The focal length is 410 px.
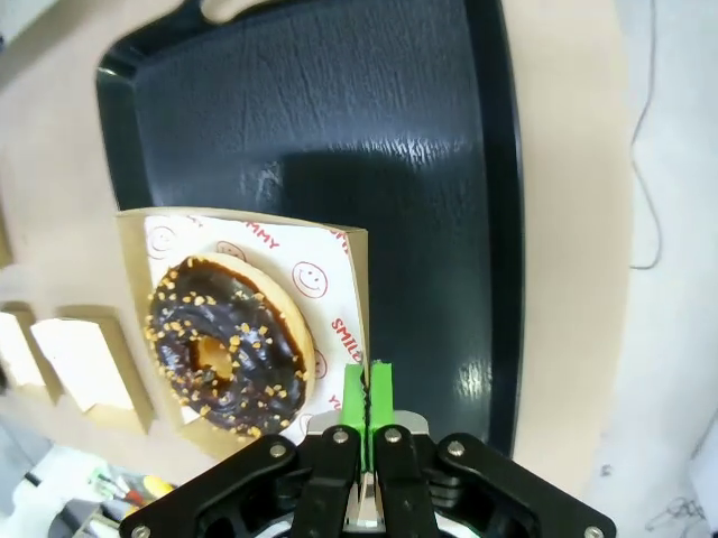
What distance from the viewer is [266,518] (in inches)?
3.61

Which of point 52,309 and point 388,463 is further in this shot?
point 52,309

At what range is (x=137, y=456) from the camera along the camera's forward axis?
1.474 ft

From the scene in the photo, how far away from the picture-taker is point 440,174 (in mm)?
238

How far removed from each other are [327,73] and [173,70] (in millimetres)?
120

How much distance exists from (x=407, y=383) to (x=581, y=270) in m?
0.151

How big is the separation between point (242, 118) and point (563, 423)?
335mm

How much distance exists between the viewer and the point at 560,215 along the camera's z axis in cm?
23.5

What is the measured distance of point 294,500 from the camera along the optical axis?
95mm

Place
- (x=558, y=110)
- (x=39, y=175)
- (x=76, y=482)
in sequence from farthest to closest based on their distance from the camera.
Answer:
(x=76, y=482)
(x=39, y=175)
(x=558, y=110)

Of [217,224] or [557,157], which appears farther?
[557,157]

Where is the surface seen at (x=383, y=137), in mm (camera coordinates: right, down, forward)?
(11, -85, 237)

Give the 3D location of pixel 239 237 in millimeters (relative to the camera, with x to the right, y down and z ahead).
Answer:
(-48, -16, 150)

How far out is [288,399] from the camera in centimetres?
15.4

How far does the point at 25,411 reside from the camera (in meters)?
0.523

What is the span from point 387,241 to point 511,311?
9.1 centimetres

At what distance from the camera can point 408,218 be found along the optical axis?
253 millimetres

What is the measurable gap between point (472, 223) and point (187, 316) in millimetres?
173

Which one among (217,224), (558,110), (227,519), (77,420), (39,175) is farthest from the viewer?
(77,420)

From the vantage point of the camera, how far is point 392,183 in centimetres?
24.7

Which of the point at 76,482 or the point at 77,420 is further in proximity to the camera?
the point at 76,482

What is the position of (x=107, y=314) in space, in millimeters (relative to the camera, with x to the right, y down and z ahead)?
(-261, 37, 356)
